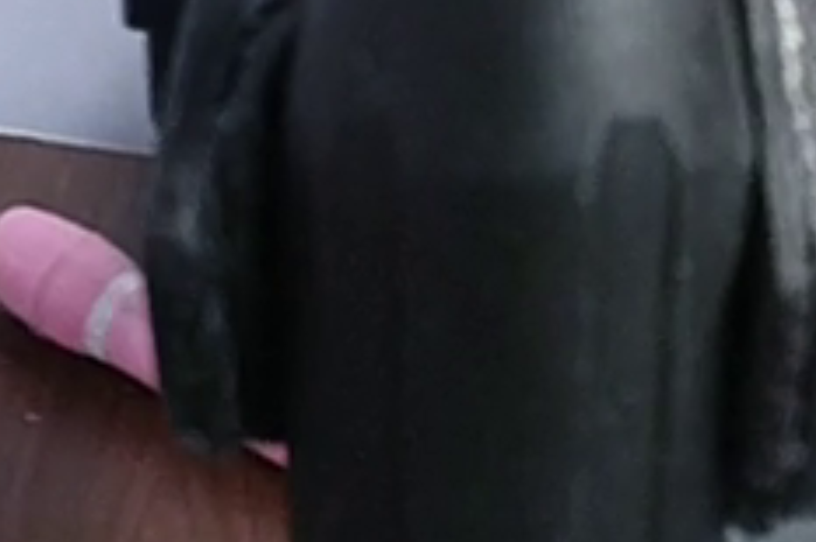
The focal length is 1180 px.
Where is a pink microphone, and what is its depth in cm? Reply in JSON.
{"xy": [64, 277], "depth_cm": 42.6}
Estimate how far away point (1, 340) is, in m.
0.44
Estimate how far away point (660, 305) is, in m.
0.05
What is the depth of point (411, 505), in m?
0.06
